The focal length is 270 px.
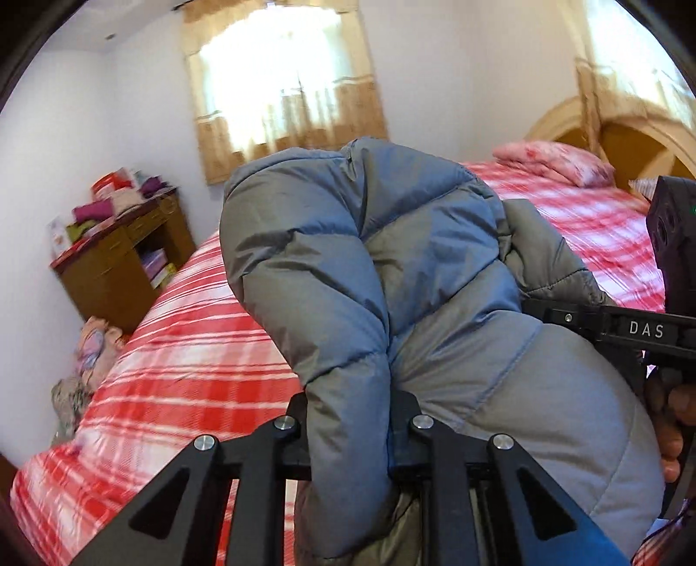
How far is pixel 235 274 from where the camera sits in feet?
0.35

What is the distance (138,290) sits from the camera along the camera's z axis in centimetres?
132.2

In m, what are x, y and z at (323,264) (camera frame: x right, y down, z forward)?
(-0.010, -0.013, 0.101)

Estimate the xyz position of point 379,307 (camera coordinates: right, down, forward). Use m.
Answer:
(0.012, 0.003, 0.105)

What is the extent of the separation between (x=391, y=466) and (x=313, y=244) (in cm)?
8.4

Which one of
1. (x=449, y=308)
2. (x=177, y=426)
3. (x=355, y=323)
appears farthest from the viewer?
(x=177, y=426)

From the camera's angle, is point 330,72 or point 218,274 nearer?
point 218,274

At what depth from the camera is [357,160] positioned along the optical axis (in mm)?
144

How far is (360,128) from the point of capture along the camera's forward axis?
1.78 metres

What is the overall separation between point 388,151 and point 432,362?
0.409 feet

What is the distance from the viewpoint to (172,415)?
256mm

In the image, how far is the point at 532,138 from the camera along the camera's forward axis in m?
1.29

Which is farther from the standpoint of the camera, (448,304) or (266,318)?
(448,304)

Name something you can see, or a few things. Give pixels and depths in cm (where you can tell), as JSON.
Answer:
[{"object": "wooden headboard", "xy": [631, 144]}, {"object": "curtained window", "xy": [283, 87]}, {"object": "pink pillow", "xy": [553, 163], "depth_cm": 83.5}, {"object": "brown cabinet", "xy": [113, 270]}]

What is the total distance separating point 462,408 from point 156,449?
0.33 meters

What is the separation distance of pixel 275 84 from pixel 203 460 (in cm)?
228.5

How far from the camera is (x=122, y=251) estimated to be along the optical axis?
1190 mm

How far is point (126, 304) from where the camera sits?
1213mm
